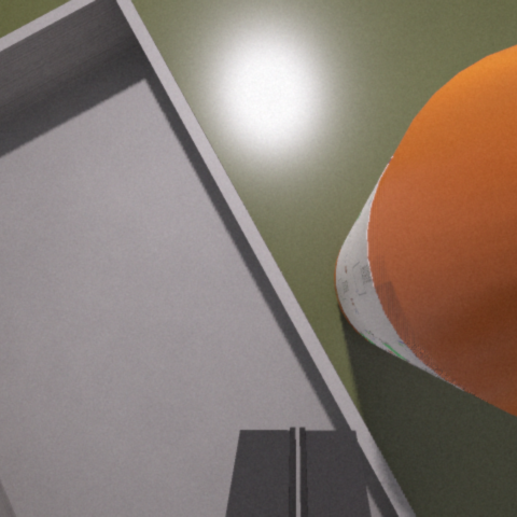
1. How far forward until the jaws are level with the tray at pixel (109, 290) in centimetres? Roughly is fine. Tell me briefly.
The gripper's remaining advance to be level with the tray at pixel (109, 290) is 11 centimeters.
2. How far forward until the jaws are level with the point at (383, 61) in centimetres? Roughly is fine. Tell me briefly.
The gripper's remaining advance to be level with the point at (383, 61) is 16 centimeters.
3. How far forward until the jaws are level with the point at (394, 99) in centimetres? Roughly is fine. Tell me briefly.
The gripper's remaining advance to be level with the point at (394, 99) is 15 centimeters.
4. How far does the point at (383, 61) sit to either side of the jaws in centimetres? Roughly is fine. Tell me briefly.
The lateral offset of the point at (383, 61) from the gripper fingertips is 4 centimeters right.
